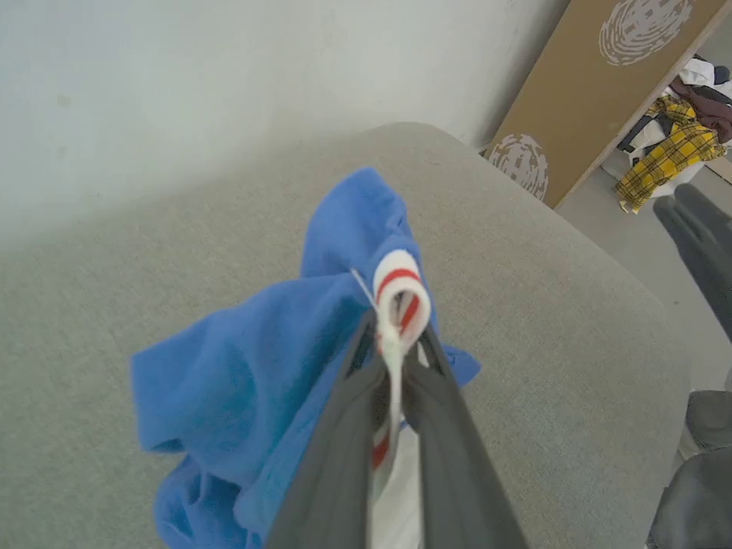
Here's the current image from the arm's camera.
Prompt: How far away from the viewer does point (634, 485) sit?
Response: 27.2 centimeters

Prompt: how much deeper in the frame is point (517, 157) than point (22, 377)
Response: 75.5 centimeters

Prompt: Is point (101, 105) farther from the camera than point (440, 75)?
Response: no

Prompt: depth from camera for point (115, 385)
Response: 22.8 centimeters

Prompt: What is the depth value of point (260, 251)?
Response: 30.6 centimeters

